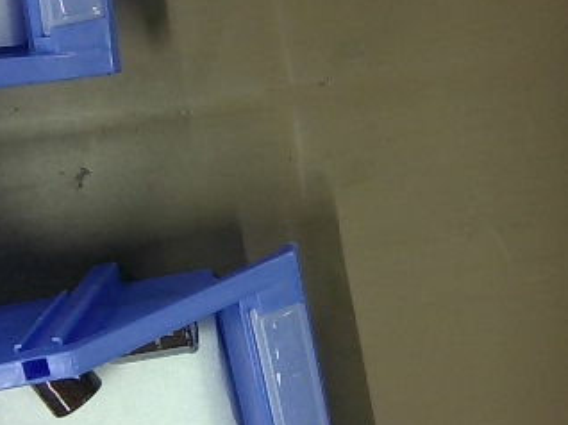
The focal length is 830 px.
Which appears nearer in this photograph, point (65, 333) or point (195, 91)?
point (65, 333)

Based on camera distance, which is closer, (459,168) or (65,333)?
(65,333)

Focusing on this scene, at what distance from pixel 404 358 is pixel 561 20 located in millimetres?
209

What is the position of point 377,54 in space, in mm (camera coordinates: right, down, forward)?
(51, -86, 445)

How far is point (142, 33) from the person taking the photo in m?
0.443

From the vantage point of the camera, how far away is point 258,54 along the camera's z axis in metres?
0.446

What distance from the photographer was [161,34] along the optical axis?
444 mm

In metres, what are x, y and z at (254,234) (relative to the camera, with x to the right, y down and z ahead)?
(-0.017, 0.013, 0.468)

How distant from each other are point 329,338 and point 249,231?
0.259 feet

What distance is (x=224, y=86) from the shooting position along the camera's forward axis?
450 millimetres

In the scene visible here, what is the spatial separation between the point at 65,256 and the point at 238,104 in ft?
0.433

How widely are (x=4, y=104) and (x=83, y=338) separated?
6.68 inches

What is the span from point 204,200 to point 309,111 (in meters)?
0.077

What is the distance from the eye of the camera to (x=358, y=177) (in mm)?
461

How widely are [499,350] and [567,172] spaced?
11.0 cm

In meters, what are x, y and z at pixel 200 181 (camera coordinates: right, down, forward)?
(-0.046, -0.018, 0.461)

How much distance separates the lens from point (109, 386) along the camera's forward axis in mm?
463

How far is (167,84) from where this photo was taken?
45.0cm

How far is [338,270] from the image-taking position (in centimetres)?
47.3

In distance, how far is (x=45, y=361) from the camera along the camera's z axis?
0.327 meters
